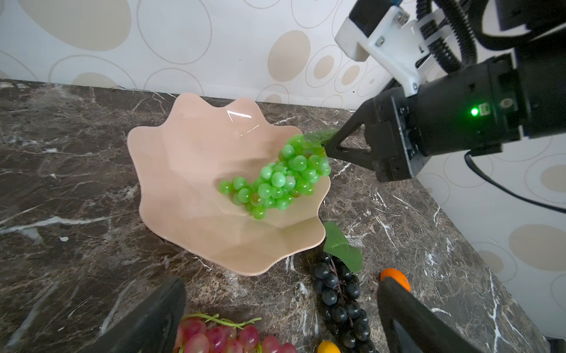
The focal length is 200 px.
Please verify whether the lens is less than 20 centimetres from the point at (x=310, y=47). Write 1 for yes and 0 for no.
0
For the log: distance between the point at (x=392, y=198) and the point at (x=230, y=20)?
48.6 centimetres
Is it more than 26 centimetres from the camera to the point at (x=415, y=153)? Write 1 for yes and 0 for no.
0
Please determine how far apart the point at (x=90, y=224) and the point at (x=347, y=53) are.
30.3 centimetres
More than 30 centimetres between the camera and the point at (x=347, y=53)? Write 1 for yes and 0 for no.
0
